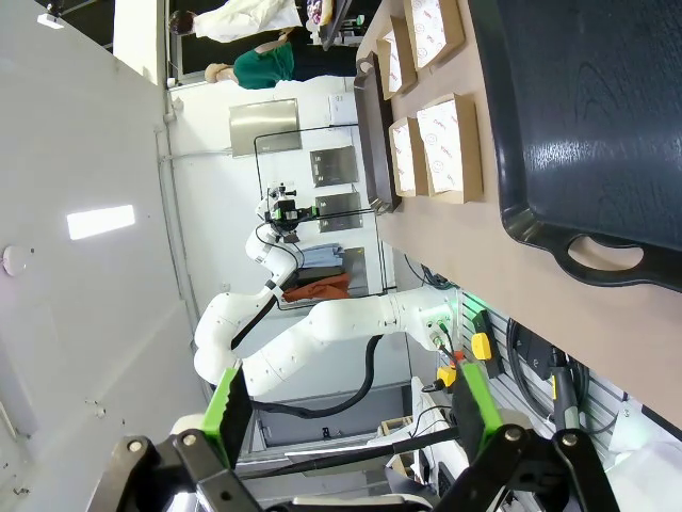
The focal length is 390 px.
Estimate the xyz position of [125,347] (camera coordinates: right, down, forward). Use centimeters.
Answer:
(-168.5, 63.9, 261.8)

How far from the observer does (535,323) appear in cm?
39.0

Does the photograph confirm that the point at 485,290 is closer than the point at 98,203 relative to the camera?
Yes

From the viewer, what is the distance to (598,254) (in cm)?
25.7

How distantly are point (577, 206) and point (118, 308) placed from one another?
3.073 metres

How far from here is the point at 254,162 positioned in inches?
169.92

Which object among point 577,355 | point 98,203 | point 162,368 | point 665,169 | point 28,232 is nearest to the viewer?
point 665,169

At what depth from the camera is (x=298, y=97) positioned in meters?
4.274

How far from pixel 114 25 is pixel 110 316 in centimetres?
331.3

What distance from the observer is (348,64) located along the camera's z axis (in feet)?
9.279

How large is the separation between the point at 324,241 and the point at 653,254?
4.435 meters

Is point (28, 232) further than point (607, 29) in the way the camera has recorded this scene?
Yes

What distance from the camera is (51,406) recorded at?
5.133 feet

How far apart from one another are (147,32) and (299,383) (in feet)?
15.143

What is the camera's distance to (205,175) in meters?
4.243

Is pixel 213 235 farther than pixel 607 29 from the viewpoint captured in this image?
Yes

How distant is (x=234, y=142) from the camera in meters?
4.241

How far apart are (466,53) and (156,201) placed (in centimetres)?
390.7

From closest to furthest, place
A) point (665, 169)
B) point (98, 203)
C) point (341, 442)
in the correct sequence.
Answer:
point (665, 169) → point (98, 203) → point (341, 442)

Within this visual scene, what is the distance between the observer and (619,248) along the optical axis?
23.6 centimetres

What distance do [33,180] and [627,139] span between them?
2.498 meters

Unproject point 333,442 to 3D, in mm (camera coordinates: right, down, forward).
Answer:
(-119, 2349, 4738)

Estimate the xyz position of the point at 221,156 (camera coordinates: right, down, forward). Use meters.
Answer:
(-1.417, -1.273, 4.240)
